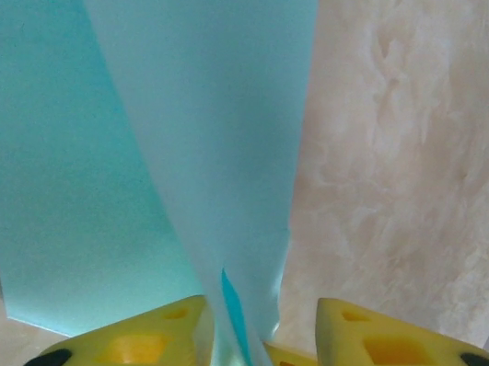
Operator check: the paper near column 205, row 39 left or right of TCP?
Left.
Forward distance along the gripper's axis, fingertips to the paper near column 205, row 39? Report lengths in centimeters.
3.9 centimetres.
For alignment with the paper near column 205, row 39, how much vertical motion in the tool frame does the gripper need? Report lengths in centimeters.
Up by 6.4 centimetres.
